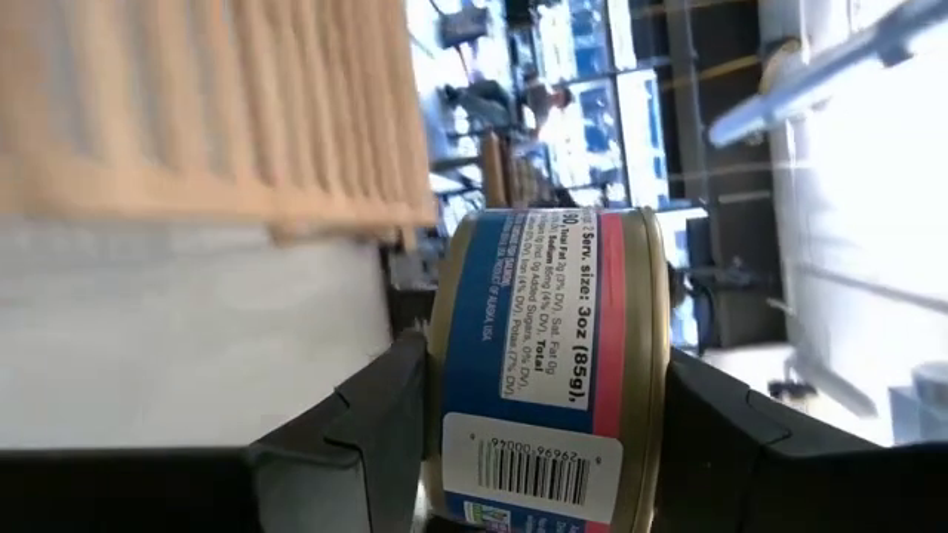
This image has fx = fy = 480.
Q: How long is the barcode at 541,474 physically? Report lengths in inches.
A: 0.8
